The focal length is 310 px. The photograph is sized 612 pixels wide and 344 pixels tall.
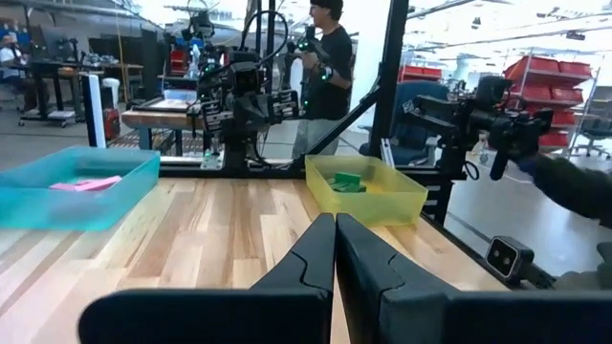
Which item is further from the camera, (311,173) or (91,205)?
(311,173)

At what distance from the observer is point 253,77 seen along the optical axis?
22.89 inches

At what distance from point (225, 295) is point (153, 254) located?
0.449 m

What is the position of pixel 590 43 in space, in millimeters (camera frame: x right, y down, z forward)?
(3611, -1677, 3925)

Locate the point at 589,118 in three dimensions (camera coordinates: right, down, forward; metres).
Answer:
(3.472, -0.686, 3.780)

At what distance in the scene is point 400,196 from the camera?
55.7cm

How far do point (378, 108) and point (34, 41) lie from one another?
5344mm

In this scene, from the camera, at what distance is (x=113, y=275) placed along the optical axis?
1.235 feet

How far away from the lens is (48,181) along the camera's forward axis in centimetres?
58.3

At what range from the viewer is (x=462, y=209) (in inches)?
118.81

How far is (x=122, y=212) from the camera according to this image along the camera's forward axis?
522mm

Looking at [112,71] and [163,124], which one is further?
[112,71]

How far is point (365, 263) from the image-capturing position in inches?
2.78

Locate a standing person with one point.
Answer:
(325,57)

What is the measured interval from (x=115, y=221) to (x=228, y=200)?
0.198m

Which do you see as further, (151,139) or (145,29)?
(145,29)

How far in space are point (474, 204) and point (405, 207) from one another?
9.979 feet

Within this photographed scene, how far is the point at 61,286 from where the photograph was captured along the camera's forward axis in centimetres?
35.1
